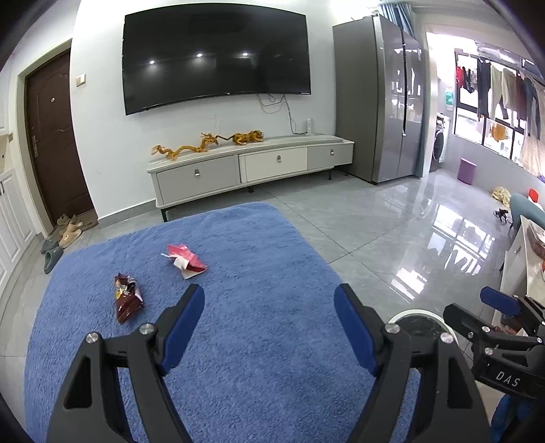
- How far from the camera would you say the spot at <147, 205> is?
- 149.0 cm.
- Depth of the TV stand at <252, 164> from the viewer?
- 148.8 cm.
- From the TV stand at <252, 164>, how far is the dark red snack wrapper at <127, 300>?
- 139.4 cm.
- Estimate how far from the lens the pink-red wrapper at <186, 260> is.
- 29.0 cm.
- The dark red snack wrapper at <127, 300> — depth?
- 22.1 cm.
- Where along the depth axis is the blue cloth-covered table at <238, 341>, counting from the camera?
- 21.4 cm.
